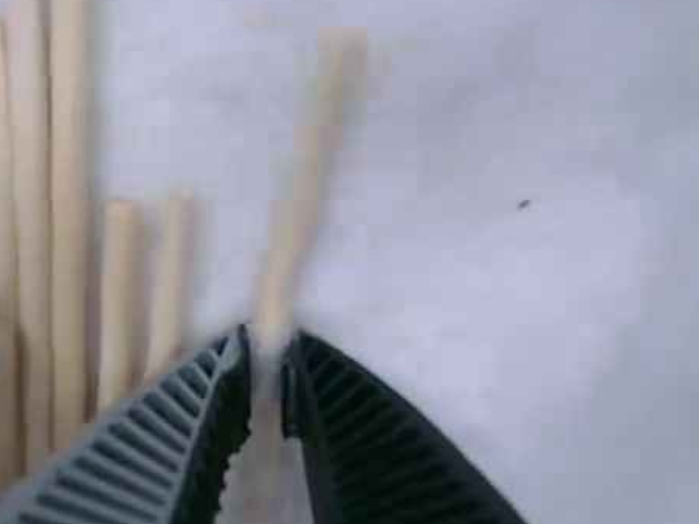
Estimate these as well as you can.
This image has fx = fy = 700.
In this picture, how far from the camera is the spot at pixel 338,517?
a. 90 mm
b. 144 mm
a
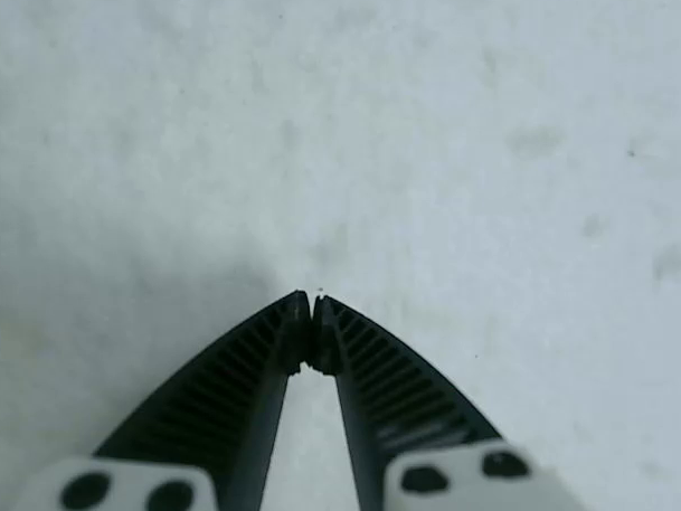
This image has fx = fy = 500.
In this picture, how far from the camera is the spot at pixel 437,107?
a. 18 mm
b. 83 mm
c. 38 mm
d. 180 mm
d
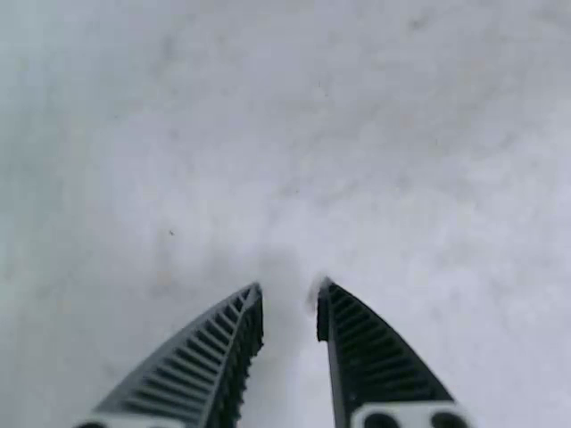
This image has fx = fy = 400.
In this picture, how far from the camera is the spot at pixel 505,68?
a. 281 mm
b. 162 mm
b
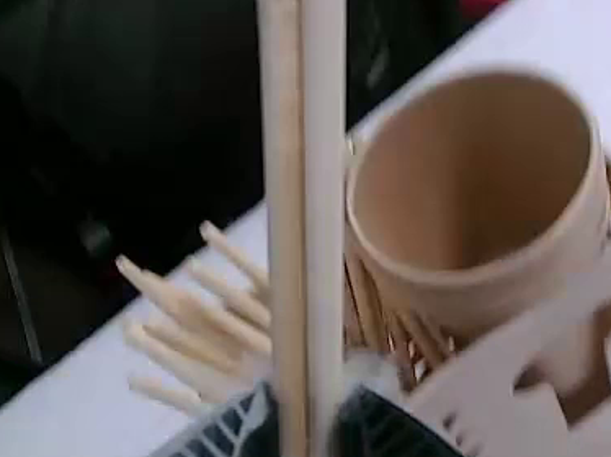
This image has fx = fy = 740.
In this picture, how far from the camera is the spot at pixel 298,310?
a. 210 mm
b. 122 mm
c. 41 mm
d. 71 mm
b
